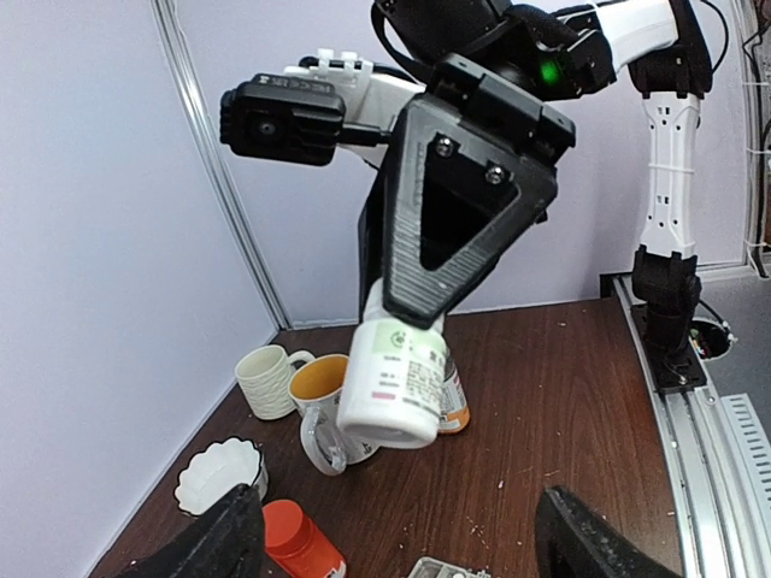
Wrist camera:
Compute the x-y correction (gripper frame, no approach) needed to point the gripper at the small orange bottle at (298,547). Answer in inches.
Left 3.4 inches / down 8.8 inches.
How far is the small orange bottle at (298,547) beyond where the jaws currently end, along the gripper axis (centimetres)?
Around 11.8 centimetres.
